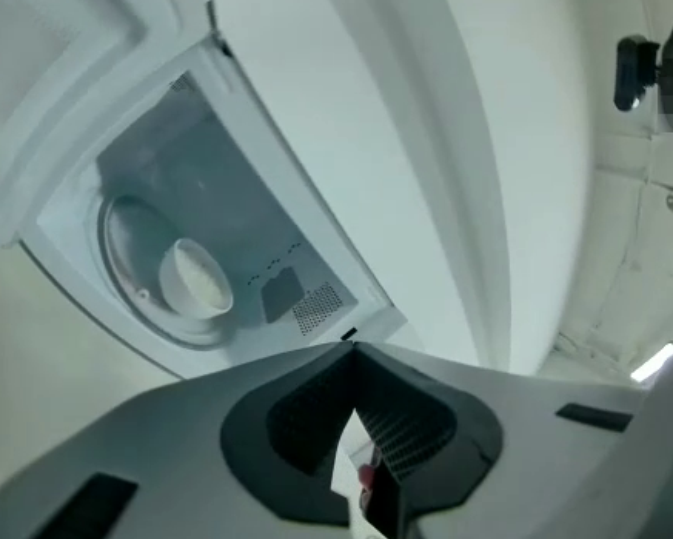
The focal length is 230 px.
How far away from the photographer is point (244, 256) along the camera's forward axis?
0.444 metres

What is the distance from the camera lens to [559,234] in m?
0.962

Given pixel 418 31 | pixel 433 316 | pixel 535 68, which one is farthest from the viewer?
pixel 433 316

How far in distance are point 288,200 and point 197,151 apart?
27.8cm

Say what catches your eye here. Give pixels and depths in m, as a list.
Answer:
- white bowl (196,279): 0.246 m

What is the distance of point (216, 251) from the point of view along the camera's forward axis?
1.358 ft

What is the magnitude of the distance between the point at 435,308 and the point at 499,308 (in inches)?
17.78

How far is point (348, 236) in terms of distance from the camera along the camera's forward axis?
0.722 feet

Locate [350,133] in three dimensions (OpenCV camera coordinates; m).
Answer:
(0.026, -0.293, 0.444)

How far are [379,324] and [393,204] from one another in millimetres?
386

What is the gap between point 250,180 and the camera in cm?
38.8

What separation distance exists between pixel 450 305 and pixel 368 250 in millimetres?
549

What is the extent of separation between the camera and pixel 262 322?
13.47 inches

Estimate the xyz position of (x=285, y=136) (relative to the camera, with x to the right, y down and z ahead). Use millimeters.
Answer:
(-40, -99, 156)

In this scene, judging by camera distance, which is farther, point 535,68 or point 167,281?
point 535,68

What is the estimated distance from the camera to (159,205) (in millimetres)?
316

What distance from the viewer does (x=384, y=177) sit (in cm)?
52.8

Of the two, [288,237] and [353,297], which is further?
[288,237]
